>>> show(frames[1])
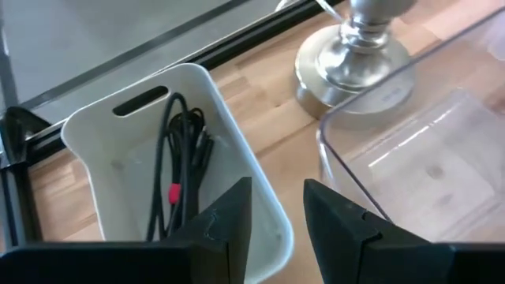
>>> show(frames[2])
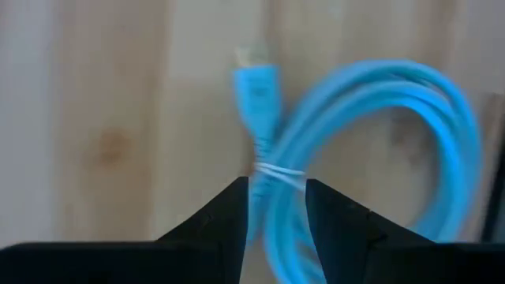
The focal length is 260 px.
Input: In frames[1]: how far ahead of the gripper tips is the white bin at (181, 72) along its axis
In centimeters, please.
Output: I'd say 15.7 cm.
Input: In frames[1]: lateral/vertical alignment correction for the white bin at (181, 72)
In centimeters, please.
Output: Translate 8.1 cm left and 3.7 cm up.
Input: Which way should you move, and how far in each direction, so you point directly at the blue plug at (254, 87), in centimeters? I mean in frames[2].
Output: Adjust 1.0 cm left and 4.0 cm up.
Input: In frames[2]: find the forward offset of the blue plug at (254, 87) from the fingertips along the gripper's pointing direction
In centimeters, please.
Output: Looks like 2.6 cm.
